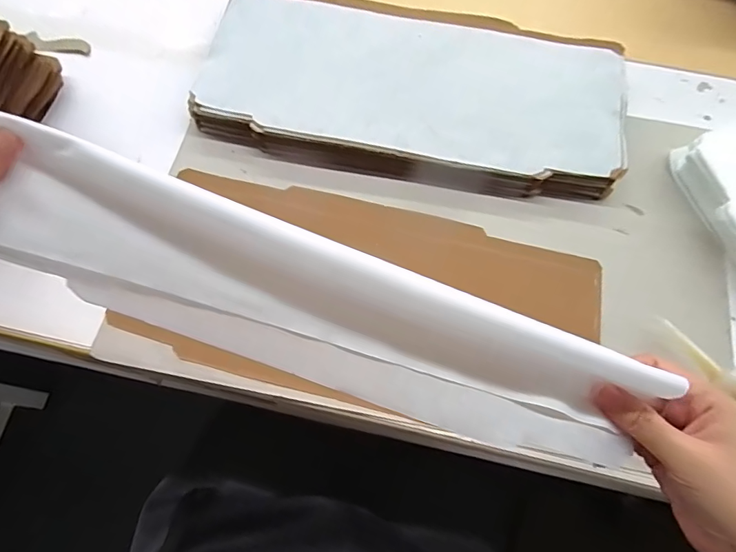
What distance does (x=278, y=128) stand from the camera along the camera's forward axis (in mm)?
452

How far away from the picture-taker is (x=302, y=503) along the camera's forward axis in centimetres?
46.1

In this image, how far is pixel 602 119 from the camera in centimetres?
45.3

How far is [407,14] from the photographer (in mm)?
517

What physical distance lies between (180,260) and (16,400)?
37.25 inches

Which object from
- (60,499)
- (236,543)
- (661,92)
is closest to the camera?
(236,543)

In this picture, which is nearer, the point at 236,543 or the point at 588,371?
the point at 588,371

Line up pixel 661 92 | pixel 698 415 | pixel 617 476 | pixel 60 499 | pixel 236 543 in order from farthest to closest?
pixel 60 499 → pixel 661 92 → pixel 236 543 → pixel 617 476 → pixel 698 415

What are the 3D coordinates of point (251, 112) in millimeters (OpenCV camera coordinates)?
(-118, -164, 457)

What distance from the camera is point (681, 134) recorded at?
18.34 inches

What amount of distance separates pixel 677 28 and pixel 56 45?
71.7 centimetres

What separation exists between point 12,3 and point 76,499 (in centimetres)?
102.4

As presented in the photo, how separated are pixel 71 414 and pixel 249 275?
1.03 meters

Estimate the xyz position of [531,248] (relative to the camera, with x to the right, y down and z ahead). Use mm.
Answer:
(155, -26, 430)

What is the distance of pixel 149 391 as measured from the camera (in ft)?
3.80

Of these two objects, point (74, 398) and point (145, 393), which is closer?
point (74, 398)

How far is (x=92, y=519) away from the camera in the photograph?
1.05 m

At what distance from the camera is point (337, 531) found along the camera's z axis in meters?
0.44

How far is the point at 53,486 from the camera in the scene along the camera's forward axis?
3.289ft

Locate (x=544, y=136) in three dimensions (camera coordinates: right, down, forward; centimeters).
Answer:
(17.2, -13.5, 44.5)

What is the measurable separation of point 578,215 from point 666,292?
0.348ft

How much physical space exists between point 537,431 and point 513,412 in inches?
0.71

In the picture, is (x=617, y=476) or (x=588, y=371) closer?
(x=588, y=371)
